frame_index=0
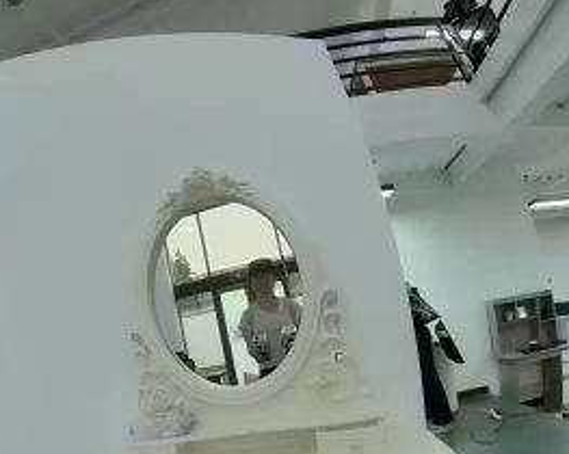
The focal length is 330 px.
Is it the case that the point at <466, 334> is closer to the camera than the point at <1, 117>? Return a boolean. false
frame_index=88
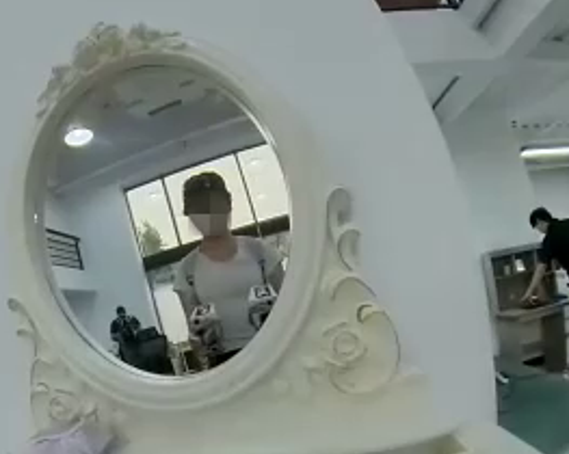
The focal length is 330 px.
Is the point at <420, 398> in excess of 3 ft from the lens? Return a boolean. false
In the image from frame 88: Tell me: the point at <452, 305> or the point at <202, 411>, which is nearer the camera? point at <202, 411>
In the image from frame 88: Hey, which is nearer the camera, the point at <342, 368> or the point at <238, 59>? point at <342, 368>
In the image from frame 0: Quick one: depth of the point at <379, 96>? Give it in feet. 9.4
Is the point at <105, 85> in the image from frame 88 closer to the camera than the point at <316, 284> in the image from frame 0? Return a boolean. true
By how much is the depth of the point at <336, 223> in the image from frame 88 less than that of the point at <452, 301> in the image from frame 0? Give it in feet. 10.5
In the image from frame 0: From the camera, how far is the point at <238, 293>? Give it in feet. 3.2
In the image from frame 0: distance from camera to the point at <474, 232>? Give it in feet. 13.0
